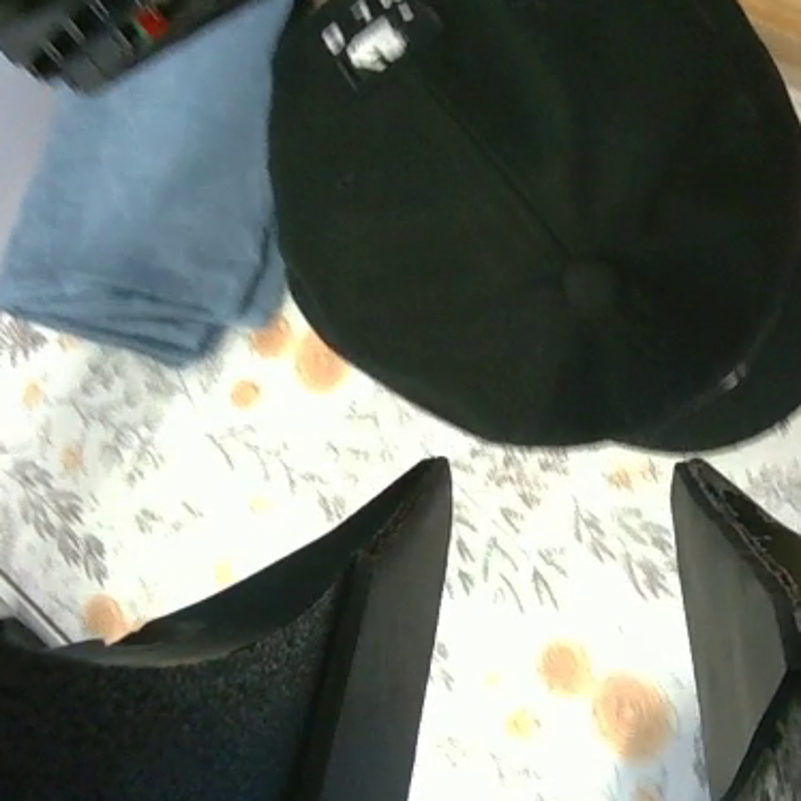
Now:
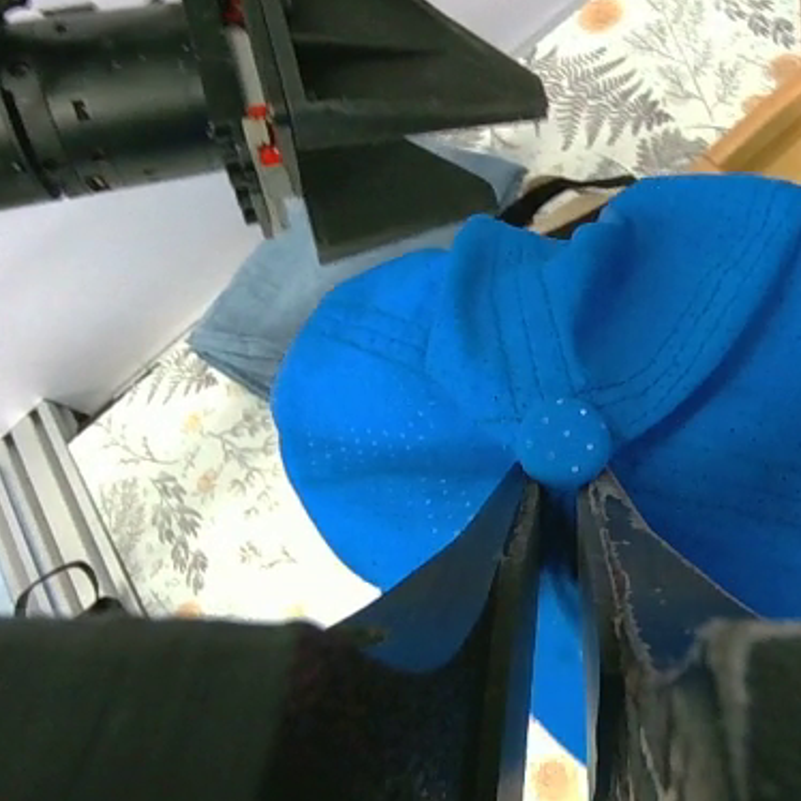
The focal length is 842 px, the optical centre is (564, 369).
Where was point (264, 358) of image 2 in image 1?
[88, 296]
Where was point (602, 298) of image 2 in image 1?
moved
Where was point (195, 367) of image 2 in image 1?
[15, 329]
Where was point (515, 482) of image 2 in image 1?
moved
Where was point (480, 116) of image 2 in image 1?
moved
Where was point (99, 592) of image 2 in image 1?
out of view
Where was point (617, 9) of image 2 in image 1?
out of view
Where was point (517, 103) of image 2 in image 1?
moved
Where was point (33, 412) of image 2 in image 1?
out of view
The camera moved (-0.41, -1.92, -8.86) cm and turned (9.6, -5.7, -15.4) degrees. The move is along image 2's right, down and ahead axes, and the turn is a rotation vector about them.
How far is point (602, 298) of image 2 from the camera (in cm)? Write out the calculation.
Match in image 1: it moved, so can't triangulate
Depth: about 15.9 cm
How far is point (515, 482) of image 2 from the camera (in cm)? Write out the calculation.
Match in image 1: it moved, so can't triangulate
Depth: about 12.8 cm
